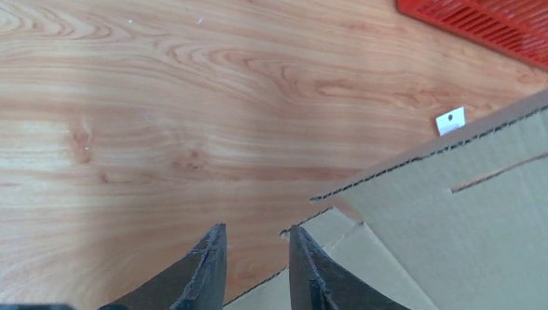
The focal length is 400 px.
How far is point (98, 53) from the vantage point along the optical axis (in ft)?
1.09

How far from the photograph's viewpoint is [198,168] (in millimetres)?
349

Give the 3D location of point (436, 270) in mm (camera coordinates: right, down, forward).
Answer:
(82, 59, 203)

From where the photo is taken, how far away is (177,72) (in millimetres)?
361

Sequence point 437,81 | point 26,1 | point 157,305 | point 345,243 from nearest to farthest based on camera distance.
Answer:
point 157,305 < point 345,243 < point 26,1 < point 437,81

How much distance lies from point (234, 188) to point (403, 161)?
22.3 centimetres

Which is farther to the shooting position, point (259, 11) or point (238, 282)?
point (259, 11)

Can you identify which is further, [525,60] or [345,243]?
[525,60]

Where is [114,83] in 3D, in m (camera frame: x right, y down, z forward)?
(-0.132, -0.059, 0.332)

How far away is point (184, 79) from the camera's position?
0.36 meters

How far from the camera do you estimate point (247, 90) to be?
0.39 m

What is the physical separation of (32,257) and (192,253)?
0.23 m

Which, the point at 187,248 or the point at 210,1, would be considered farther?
the point at 210,1

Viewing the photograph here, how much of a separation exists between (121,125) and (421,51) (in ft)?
1.26

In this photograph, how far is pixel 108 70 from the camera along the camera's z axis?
1.090 ft

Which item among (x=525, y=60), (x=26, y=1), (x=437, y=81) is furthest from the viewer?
(x=525, y=60)

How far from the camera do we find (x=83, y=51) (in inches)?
12.85

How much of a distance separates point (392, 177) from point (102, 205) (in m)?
0.23

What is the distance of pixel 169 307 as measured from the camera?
7.2 cm

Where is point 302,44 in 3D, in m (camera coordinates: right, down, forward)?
(0.029, -0.116, 0.436)

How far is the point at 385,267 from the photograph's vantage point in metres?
0.20

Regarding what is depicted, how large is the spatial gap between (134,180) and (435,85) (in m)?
0.39

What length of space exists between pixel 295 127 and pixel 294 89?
0.04 meters
